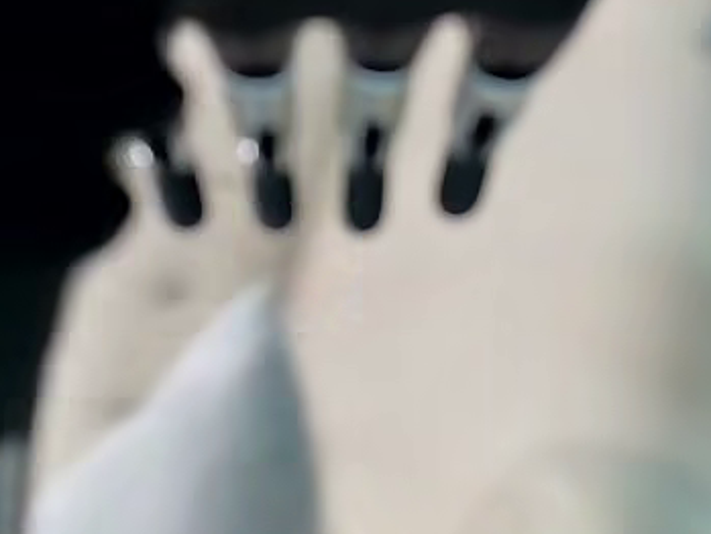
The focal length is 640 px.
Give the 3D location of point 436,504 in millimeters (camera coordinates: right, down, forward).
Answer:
(26, 75, 198)

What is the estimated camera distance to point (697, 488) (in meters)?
0.171

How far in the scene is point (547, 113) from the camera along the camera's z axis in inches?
8.32

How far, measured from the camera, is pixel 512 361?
0.643 feet

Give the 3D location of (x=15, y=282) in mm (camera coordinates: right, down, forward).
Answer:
(-32, 1, 60)

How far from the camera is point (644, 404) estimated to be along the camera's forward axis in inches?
6.93

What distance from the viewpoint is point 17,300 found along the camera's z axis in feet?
0.201

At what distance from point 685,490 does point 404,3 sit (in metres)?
0.152

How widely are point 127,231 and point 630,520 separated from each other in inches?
6.25

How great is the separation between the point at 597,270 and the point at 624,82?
0.058m

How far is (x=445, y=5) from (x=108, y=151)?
0.137 feet

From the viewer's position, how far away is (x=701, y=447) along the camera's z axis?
0.174 meters

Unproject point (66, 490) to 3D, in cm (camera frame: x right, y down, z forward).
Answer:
(-7.3, 5.6, 15.6)

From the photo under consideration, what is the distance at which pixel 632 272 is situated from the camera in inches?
7.60

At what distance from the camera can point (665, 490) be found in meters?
0.169

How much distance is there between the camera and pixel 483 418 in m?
0.195
